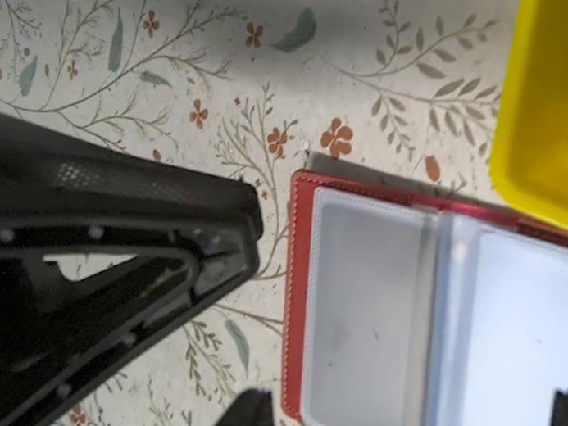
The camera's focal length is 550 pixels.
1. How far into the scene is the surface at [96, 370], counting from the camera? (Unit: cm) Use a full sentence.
Judging by eye, the surface at [96, 370] is 14.2 centimetres from the camera.
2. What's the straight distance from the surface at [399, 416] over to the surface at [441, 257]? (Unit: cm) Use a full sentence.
Measured point to point, the surface at [399, 416] and the surface at [441, 257] are 6.1 centimetres apart.
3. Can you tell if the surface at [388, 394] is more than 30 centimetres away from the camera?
No.
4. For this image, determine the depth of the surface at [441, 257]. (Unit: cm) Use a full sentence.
The camera is separated from the surface at [441, 257] by 19.9 centimetres.
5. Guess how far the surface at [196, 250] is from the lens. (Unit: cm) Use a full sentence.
In camera coordinates, the surface at [196, 250] has a depth of 13.8 centimetres.
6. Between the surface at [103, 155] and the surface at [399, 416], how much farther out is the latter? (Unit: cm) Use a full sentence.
The surface at [399, 416] is more remote from the camera than the surface at [103, 155] by 7.4 centimetres.
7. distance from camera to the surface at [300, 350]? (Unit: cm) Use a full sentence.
Seen from the camera, the surface at [300, 350] lies at a depth of 25.6 centimetres.
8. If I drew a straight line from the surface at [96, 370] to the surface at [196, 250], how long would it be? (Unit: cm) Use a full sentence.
The distance of the surface at [96, 370] from the surface at [196, 250] is about 3.1 centimetres.
